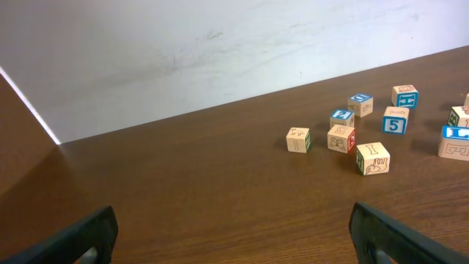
### Find: distance between gripper tips and the numbered cube at pixel [374, 157]. A rough figure will do. Spell it out.
twenty-seven centimetres

